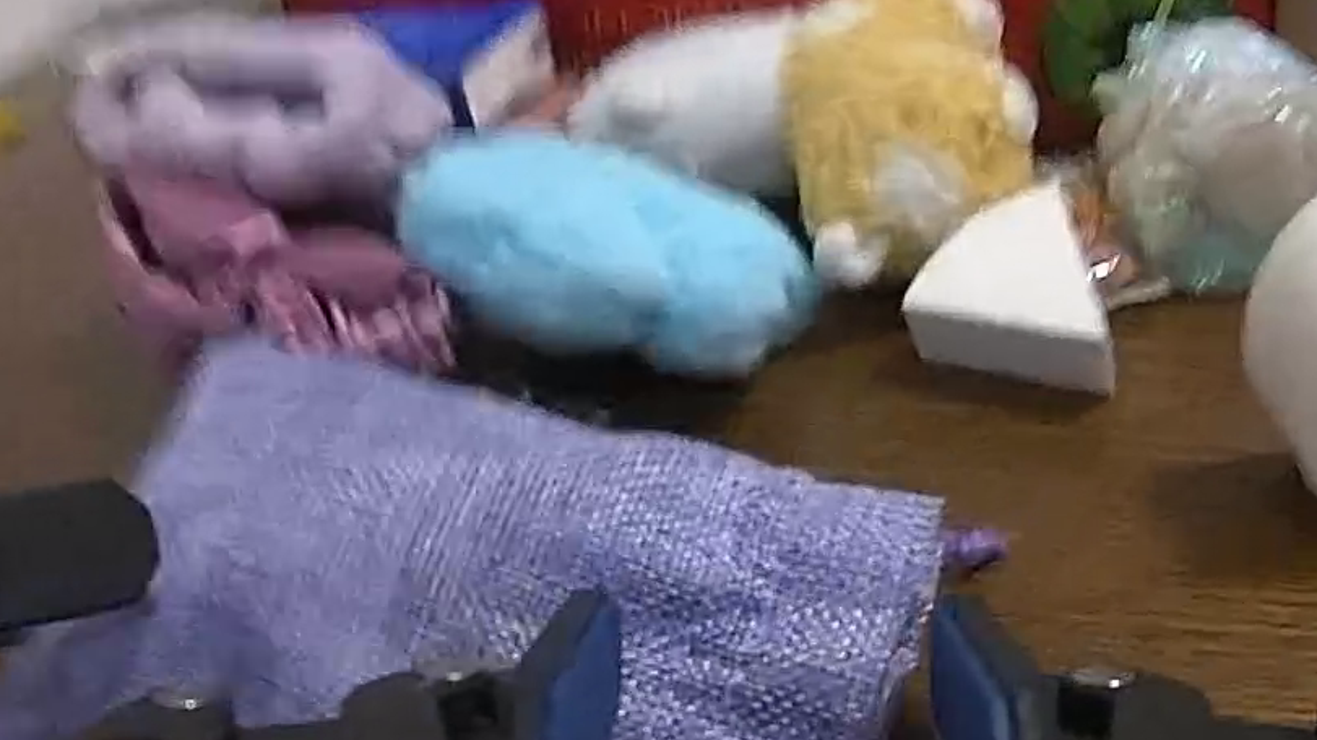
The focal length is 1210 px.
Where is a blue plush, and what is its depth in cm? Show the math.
Pixel: (598, 253)
Edges: (394, 202), (814, 309)
Apparent size = √((814 − 394)² + (309 − 202)²) = 433 px
Physical size ≈ 8.7 cm
Distance from the camera = focal length × physical size ÷ apparent size = 1210 × 8.7 ÷ 433 = 24.3 cm
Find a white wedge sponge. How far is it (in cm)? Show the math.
Pixel: (1020, 292)
Edges: (912, 340), (1094, 281)
Apparent size = √((1094 − 912)² + (340 − 281)²) = 191 px
Physical size ≈ 3.9 cm
Distance from the camera = focal length × physical size ÷ apparent size = 1210 × 3.9 ÷ 191 = 24.7 cm
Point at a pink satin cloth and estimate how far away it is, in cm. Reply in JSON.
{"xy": [273, 271], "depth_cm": 23.6}
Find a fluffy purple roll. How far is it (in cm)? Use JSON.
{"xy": [237, 107], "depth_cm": 25.6}
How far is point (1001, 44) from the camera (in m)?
0.30
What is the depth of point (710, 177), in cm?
30.4
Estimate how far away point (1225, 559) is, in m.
0.19
